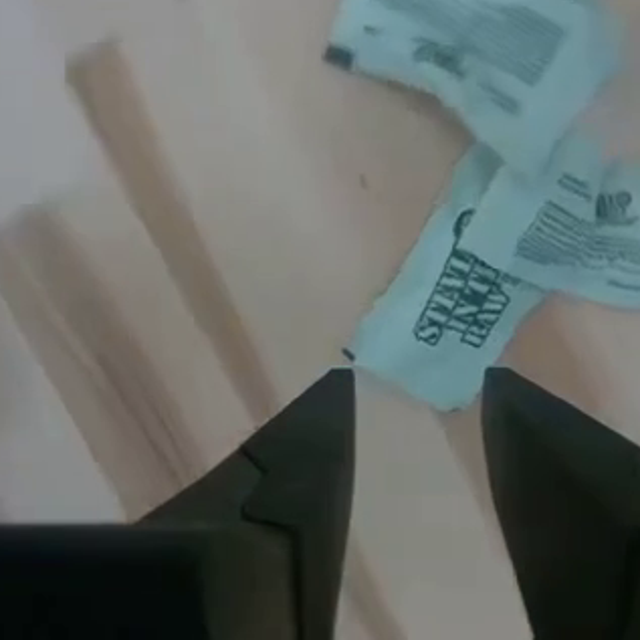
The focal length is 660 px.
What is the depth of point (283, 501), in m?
0.06
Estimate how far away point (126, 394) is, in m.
0.17
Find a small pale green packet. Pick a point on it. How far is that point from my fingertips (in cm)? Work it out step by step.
Where the fingertips would meet: pixel (422, 390), depth: about 10.9 cm
Small pale green packet: pixel (600, 233), depth: about 15.3 cm
Forward = object depth - fingertip depth = 15.3 - 10.9 = 4.4 cm
Right of the fingertips: about 4.6 cm
Down from the fingertips: about -2.9 cm
Total distance = sqrt(forward^2 + right^2 + down^2) = sqrt(4.4^2 + 4.6^2 + (-2.9)^2) = 7.0 cm
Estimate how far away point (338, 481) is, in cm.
8.1
